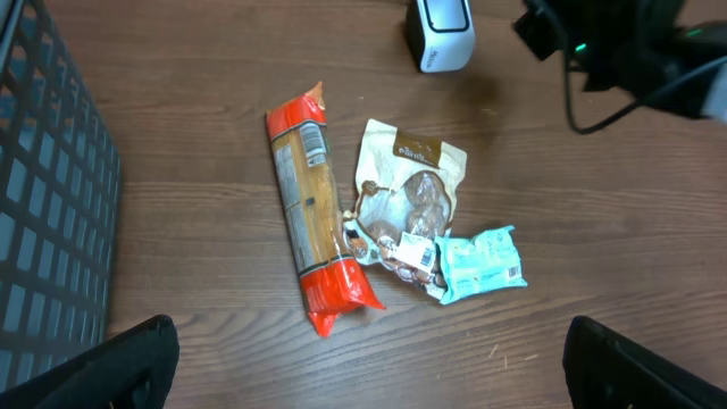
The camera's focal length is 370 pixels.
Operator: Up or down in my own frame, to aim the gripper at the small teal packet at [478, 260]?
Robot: Down
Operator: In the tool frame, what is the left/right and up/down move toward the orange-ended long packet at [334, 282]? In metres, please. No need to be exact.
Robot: 0.03 metres to the left and 0.17 metres down
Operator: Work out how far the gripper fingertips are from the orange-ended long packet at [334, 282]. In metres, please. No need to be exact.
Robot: 0.30 metres
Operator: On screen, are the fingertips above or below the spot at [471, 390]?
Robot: Above
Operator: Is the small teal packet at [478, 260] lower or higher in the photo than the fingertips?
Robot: Higher
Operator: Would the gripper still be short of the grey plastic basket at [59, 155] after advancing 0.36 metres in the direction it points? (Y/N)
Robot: N
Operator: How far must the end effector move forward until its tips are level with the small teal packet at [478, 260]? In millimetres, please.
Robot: 310 millimetres
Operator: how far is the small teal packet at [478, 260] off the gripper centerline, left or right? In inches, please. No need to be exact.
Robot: 6 inches to the right
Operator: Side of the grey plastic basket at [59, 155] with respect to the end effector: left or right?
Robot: Left
